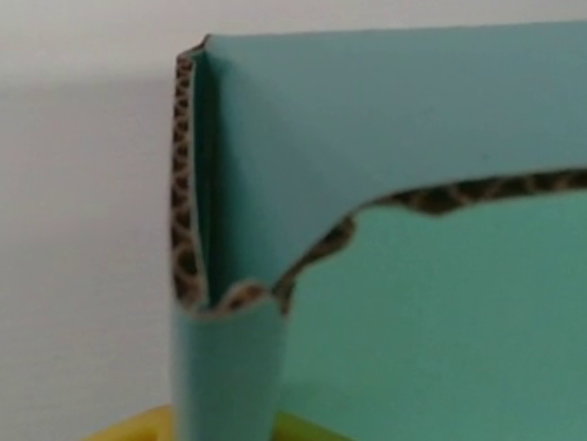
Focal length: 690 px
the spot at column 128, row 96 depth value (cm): 27
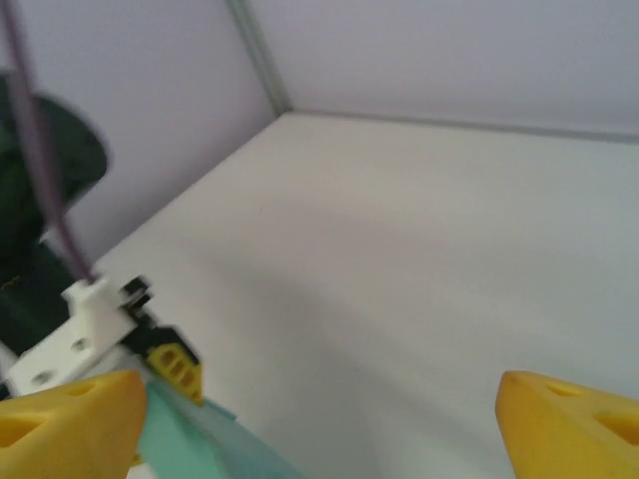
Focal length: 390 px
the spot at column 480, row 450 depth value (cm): 29
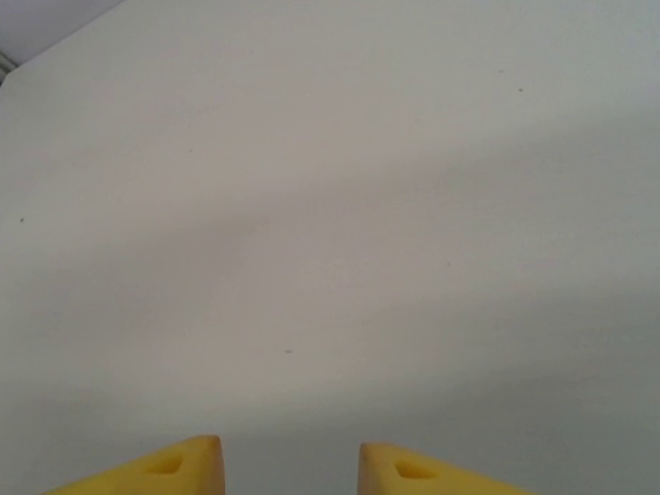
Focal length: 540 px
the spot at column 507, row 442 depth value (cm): 16
